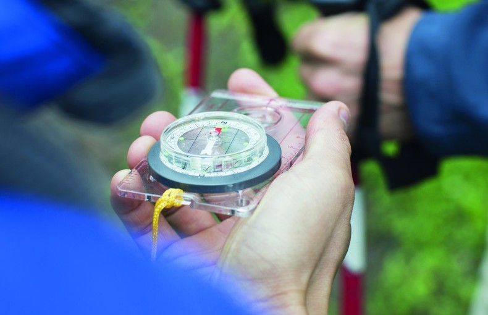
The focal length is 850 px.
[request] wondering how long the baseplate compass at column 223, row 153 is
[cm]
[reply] approx. 9.7 cm
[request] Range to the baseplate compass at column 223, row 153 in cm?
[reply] approx. 37.3 cm
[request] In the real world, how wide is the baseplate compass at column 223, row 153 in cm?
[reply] approx. 5.4 cm
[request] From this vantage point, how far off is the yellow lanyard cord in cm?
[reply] approx. 35.3 cm
